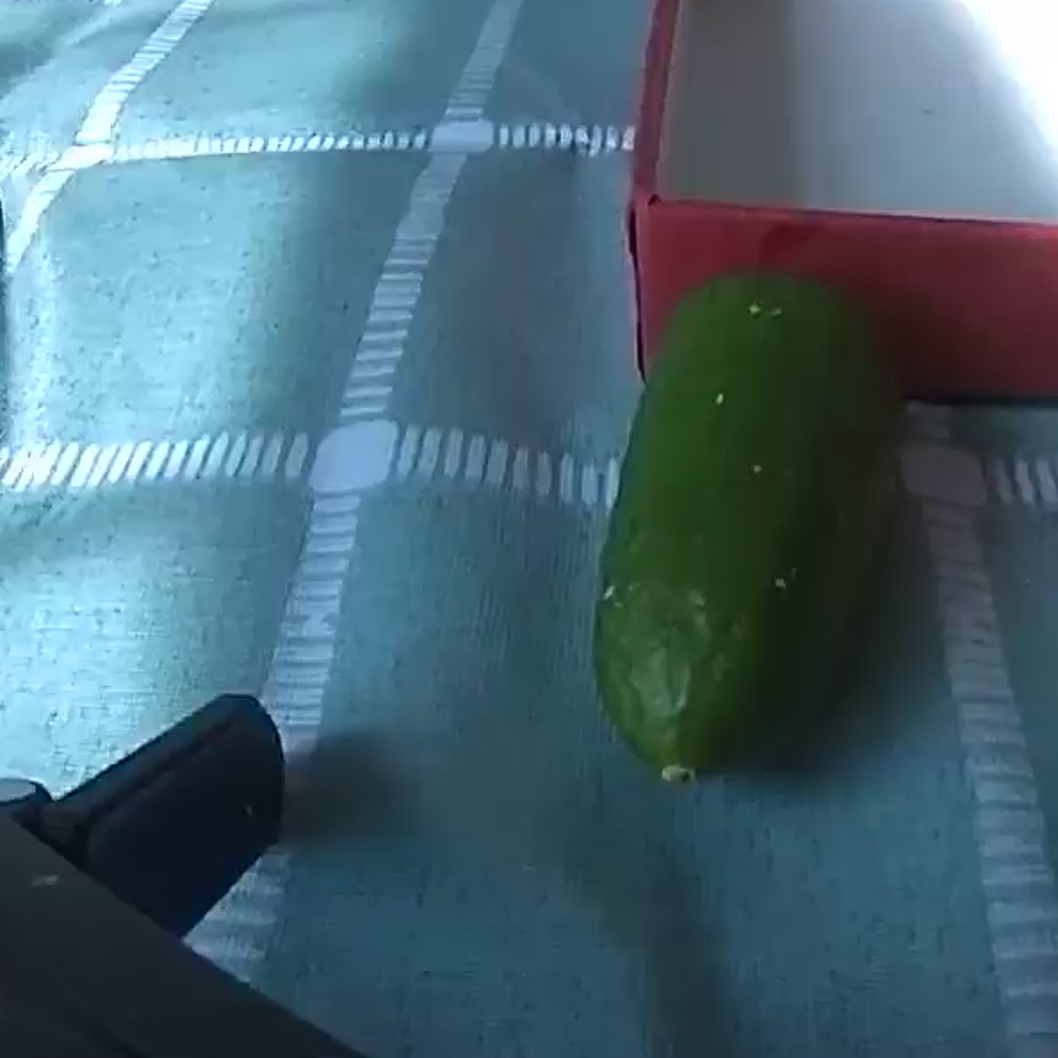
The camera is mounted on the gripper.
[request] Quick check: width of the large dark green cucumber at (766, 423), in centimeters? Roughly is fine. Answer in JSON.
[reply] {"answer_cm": 3}
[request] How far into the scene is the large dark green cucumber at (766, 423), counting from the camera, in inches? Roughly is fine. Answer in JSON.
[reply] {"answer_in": 6}
